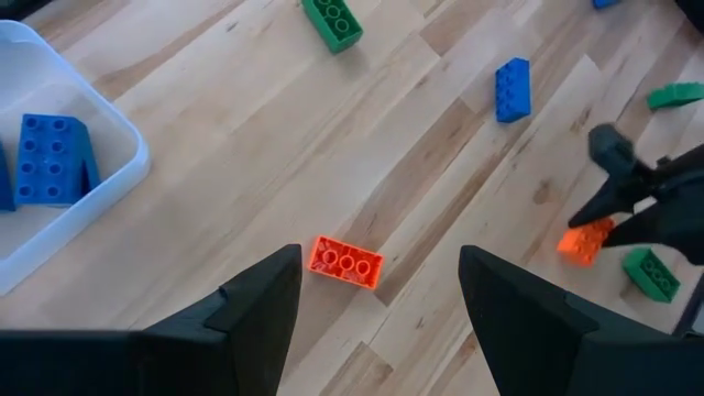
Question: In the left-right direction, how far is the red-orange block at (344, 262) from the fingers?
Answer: Probably 2.0 centimeters left.

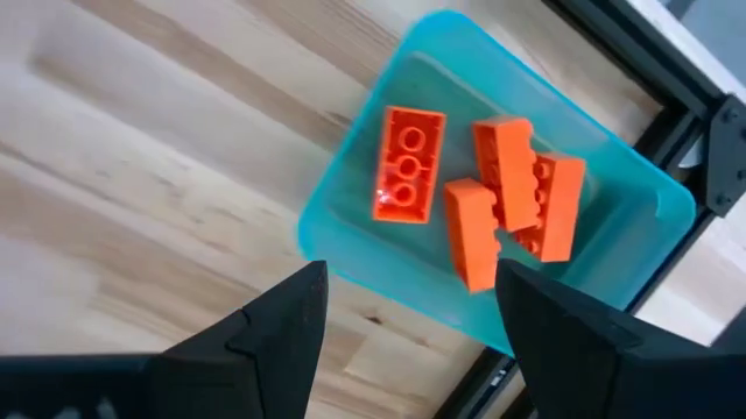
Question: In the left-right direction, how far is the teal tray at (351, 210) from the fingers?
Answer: Probably 2.9 centimeters left.

